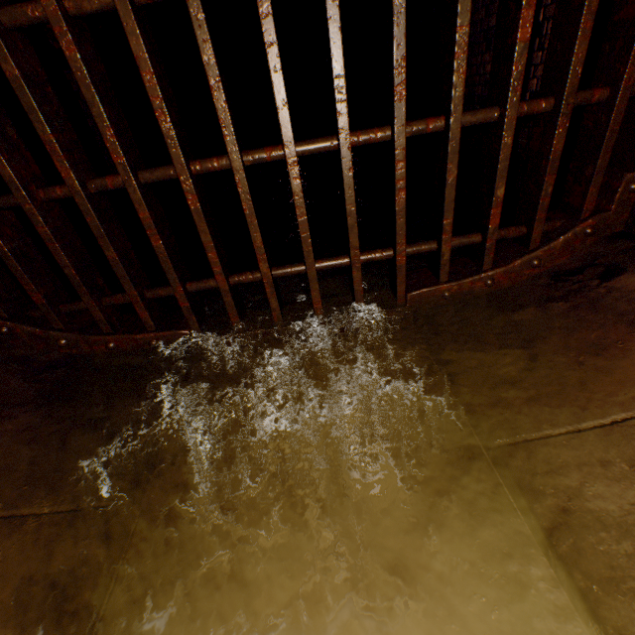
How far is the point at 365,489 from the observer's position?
1430 millimetres

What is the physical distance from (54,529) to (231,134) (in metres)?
2.00

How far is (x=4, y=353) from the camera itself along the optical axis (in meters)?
2.12

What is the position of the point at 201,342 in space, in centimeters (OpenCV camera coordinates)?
(-84, 18, 232)

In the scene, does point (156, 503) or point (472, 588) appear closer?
point (472, 588)

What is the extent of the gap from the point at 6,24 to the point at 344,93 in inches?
61.4

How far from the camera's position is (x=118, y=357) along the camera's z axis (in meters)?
2.29

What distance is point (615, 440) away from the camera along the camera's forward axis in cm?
129

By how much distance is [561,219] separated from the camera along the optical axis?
2.14 m

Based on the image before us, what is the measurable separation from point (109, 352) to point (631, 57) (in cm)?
354

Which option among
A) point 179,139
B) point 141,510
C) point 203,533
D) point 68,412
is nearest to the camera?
point 203,533

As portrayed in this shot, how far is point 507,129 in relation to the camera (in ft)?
5.71

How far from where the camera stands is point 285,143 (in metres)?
1.70

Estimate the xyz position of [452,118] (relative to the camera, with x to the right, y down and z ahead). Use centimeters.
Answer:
(72, -106, 169)

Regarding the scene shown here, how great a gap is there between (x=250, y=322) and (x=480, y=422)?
64.5 inches

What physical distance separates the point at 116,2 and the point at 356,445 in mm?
2284

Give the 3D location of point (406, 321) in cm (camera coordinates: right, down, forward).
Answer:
(66, 3, 235)

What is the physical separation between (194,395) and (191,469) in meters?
0.55

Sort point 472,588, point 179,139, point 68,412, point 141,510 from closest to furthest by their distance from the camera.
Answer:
point 472,588, point 141,510, point 179,139, point 68,412

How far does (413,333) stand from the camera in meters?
2.28

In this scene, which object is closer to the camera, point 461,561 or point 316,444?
point 461,561

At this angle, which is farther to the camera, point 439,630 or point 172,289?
point 172,289

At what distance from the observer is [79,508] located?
1.42 metres
